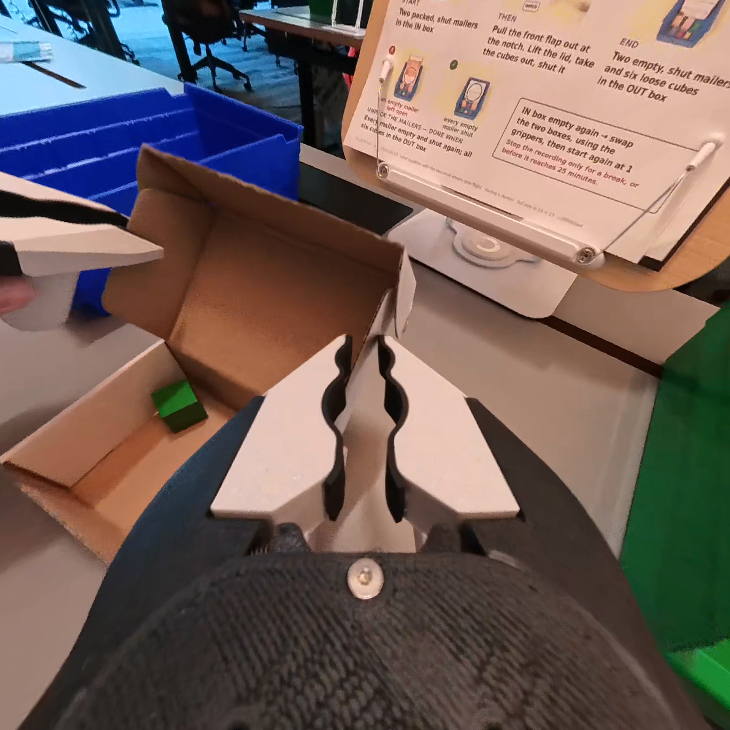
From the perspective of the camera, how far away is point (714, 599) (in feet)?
0.423

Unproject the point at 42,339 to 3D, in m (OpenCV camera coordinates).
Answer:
(-0.289, -0.023, 0.274)

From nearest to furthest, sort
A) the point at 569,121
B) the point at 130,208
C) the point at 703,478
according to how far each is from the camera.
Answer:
the point at 703,478, the point at 569,121, the point at 130,208

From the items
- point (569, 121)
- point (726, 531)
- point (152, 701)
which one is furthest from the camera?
point (569, 121)

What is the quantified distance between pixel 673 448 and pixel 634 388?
94 millimetres

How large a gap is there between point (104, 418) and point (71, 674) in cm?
20.6

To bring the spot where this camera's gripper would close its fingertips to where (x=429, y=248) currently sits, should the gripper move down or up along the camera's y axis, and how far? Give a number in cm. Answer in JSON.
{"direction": "up", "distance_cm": 13.8}

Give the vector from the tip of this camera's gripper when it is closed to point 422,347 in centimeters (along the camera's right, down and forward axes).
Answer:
(5.8, -0.3, 15.2)

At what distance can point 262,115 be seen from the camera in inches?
14.58

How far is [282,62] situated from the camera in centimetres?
378.6

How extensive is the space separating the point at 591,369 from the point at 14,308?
422mm

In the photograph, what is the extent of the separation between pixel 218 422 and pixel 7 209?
0.530 ft

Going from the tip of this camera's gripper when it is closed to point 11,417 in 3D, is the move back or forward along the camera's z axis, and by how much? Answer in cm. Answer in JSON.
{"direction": "forward", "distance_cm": 7.8}

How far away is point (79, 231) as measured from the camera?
5.79 inches

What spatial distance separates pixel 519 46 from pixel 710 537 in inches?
13.25

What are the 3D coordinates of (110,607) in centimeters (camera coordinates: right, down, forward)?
(-4.1, 3.9, 4.9)

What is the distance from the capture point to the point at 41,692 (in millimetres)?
151

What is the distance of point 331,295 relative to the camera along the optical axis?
0.182 meters

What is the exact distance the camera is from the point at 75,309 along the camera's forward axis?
0.298 meters

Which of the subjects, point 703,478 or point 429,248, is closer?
point 703,478

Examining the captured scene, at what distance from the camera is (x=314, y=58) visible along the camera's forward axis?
63.30 inches

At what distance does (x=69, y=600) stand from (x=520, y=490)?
24.9 centimetres

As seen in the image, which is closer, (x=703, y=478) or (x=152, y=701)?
(x=152, y=701)

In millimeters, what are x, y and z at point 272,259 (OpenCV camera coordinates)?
(-58, -67, 193)

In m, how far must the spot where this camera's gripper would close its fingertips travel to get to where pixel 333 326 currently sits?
0.037

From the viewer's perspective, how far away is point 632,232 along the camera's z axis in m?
0.227
